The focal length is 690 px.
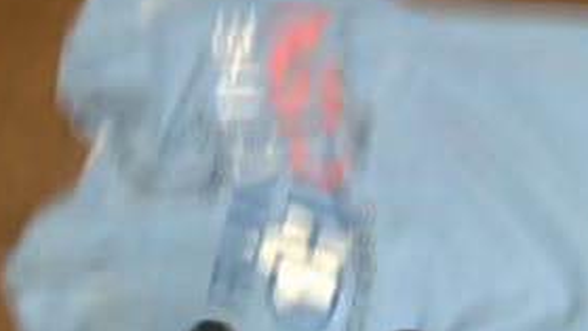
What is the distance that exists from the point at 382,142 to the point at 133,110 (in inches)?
8.10

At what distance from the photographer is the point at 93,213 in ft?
1.736

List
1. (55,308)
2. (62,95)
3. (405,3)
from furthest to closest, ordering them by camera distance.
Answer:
1. (405,3)
2. (62,95)
3. (55,308)

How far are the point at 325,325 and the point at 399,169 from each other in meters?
0.140

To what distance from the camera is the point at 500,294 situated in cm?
55.7

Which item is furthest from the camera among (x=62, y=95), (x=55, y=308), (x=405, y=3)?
(x=405, y=3)

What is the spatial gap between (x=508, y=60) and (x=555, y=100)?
55mm

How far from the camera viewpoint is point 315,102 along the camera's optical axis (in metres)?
0.574

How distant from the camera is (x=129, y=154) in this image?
0.544m

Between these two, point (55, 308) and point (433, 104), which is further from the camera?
point (433, 104)

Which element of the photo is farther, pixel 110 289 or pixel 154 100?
pixel 154 100

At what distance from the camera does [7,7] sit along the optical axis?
56.2 cm

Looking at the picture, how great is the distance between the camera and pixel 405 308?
0.543 m

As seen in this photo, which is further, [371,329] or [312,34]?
[312,34]

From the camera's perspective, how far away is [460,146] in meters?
0.584

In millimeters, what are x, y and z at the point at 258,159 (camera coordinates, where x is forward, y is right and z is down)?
(557, -28, -6)

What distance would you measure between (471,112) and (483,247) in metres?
0.116

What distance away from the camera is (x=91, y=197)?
20.96 inches

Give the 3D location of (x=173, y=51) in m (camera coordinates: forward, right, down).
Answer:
(0.568, -0.099, -0.095)

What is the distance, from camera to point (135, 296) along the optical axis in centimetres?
51.4

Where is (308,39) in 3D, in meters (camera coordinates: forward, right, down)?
(0.587, 0.013, -0.110)

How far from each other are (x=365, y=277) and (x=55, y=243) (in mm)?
237

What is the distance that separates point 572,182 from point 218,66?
1.054 ft
